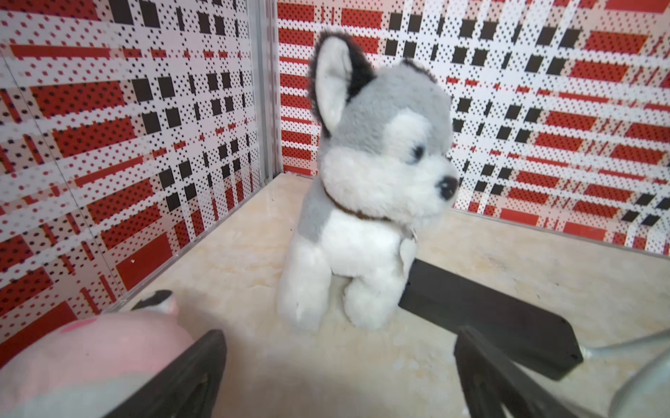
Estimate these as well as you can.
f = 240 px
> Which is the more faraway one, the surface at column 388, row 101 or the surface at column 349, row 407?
the surface at column 349, row 407
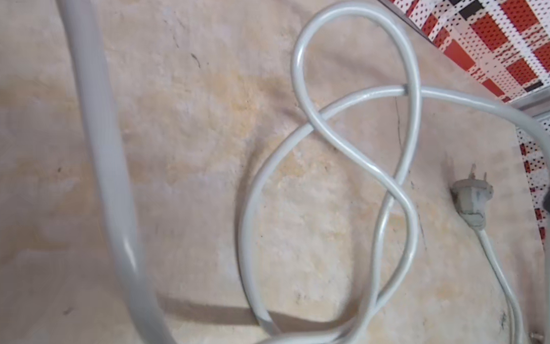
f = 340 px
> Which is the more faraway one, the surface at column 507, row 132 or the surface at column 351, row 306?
the surface at column 507, row 132
